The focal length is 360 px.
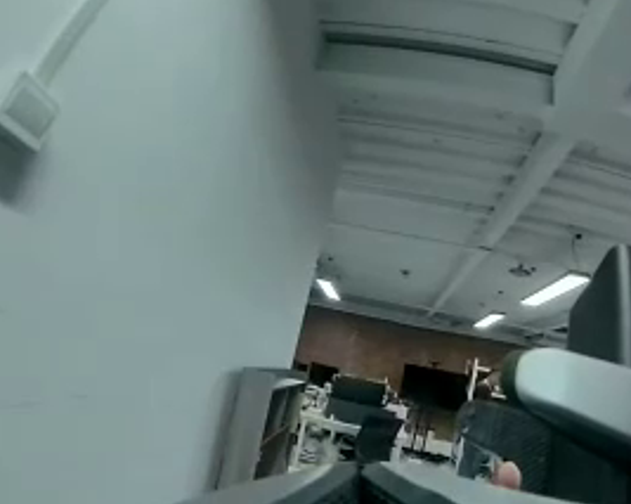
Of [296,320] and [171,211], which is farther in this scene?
[296,320]

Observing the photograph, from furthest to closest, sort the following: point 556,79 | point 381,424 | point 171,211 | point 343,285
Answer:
point 343,285, point 381,424, point 556,79, point 171,211

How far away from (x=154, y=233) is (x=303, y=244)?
1248 millimetres

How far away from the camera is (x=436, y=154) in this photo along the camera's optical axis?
2294 millimetres

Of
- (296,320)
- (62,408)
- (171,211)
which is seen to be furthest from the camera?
(296,320)

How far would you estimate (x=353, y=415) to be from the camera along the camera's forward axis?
3647mm

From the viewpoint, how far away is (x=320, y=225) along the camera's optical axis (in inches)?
90.85

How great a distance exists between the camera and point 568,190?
7.114 ft

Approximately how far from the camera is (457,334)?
5302mm

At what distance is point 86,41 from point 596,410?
77.0 cm

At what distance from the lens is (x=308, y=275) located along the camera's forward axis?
2.224 meters

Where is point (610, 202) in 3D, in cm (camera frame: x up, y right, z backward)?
(42.2, 211.4, -208.6)

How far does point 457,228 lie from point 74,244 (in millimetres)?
3131

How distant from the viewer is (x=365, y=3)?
1.417 meters

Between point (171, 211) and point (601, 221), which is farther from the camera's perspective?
point (601, 221)

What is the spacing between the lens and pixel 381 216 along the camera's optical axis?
341.7cm

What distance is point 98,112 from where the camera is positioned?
0.591m

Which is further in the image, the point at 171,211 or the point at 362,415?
the point at 362,415

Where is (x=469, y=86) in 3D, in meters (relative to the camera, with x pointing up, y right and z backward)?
(0.765, 0.670, -1.467)

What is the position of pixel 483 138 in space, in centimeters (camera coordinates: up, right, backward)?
(71.4, 99.9, -200.1)

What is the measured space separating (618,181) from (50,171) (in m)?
2.777

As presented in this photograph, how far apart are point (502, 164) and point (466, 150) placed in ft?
0.875

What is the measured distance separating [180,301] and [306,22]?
1.219 m
